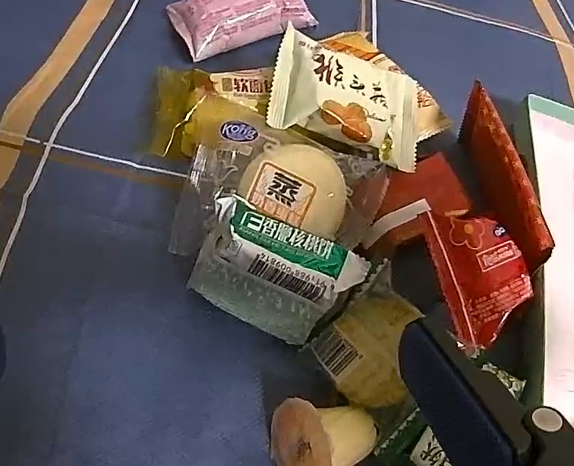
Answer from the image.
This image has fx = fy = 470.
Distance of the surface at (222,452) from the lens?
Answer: The camera is 20.6 cm from the surface at (222,452).
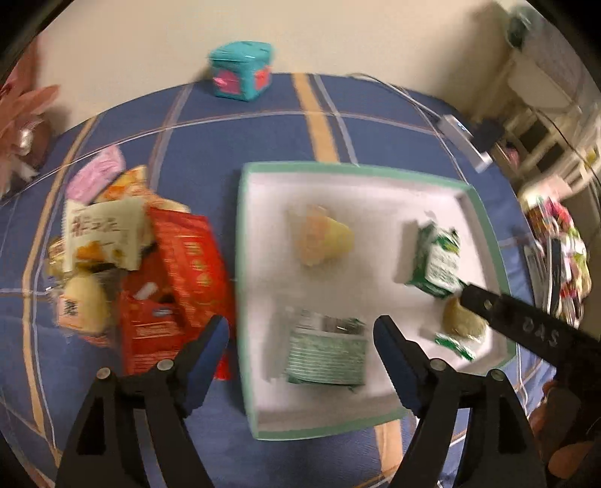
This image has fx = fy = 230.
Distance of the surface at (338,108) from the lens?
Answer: The camera is 30.0 cm from the surface at (338,108).
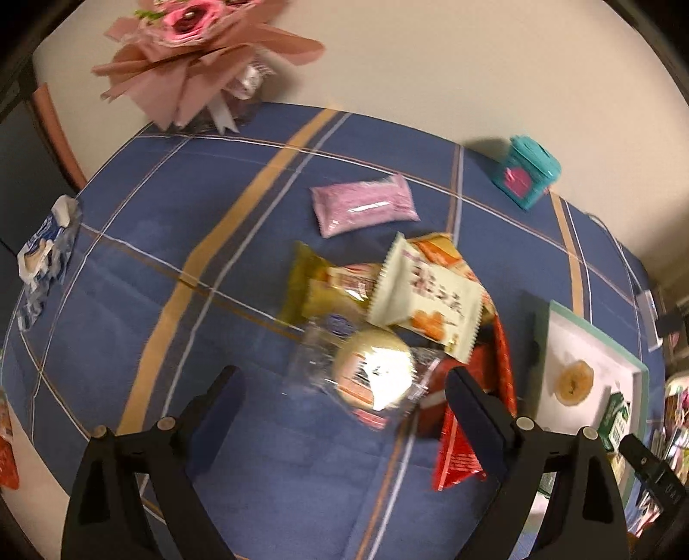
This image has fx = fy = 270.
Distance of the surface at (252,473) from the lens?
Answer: The camera is 16.3 cm from the surface at (252,473).
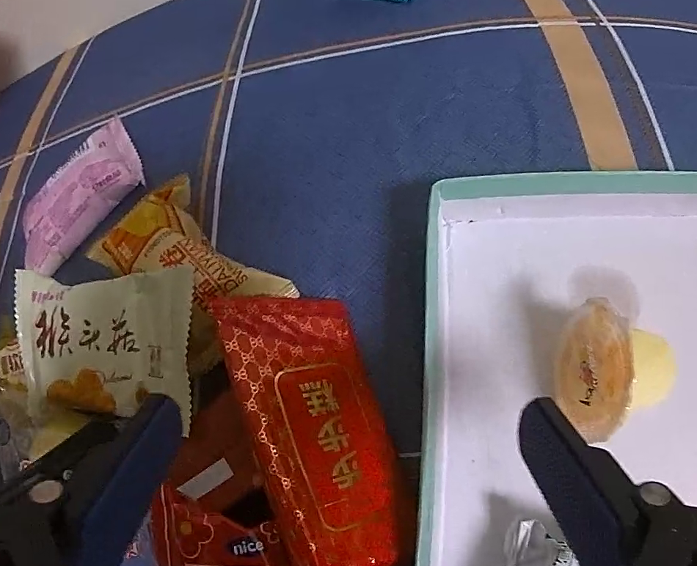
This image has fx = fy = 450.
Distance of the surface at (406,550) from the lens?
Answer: The camera is 14.4 cm from the surface at (406,550).
